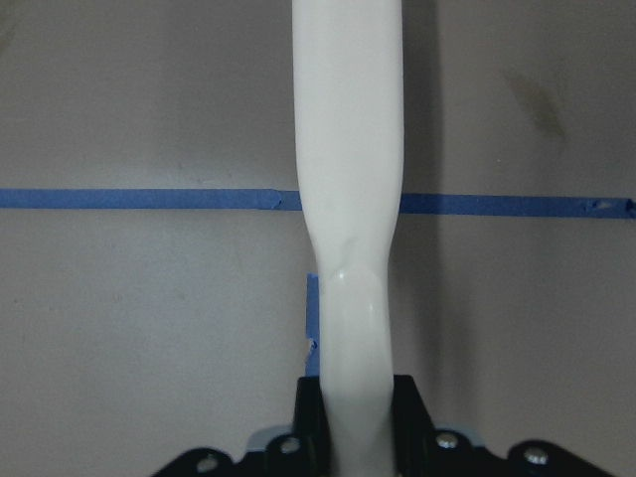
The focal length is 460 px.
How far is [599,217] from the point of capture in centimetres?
22.5

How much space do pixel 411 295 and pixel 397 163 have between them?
3.85 inches

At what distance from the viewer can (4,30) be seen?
0.23 m

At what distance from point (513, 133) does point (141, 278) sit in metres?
0.20

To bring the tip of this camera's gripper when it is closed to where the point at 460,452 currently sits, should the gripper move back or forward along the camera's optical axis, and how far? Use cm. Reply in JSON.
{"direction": "back", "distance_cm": 5.2}

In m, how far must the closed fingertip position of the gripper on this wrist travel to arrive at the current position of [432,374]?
0.09

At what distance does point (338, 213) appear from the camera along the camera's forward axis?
0.14 metres

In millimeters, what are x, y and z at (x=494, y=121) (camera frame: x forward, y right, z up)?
(225, 85, 57)

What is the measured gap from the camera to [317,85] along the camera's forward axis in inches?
5.75

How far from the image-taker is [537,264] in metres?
0.23

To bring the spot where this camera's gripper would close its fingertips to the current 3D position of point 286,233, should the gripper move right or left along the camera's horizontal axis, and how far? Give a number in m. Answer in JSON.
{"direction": "left", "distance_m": 0.028}

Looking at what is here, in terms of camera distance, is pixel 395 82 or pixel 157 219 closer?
pixel 395 82

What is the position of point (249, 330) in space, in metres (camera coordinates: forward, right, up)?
(0.235, -0.036, -0.047)

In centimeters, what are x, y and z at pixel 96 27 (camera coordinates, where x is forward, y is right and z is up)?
(22.7, -11.0, 10.4)

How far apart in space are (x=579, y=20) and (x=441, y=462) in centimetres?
21.6

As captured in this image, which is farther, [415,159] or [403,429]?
[415,159]

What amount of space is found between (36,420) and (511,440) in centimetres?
24.8

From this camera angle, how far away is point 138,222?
23.4cm

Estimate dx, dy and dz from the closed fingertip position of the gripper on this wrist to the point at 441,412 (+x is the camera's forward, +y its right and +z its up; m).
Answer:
(0.074, 0.050, -0.031)

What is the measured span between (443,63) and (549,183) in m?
0.08

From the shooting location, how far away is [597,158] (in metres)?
0.23

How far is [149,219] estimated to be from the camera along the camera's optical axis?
0.766 ft

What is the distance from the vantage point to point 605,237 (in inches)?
8.92

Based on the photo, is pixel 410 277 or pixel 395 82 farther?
pixel 410 277

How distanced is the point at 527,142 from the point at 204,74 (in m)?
0.16
